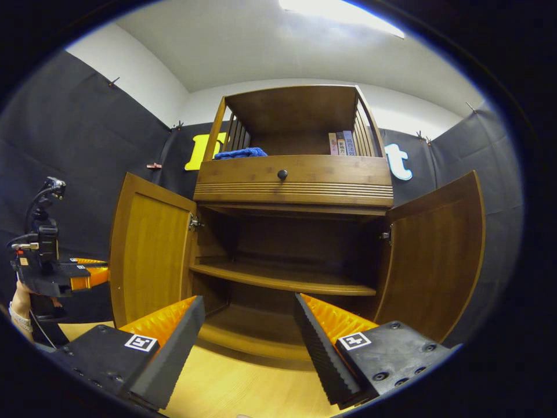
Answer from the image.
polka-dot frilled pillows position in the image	Polka-dot frilled pillows not visible.
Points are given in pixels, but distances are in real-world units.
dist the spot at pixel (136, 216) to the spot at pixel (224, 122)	1.126 meters.
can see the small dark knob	Yes.
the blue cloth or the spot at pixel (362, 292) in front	The spot at pixel (362, 292).
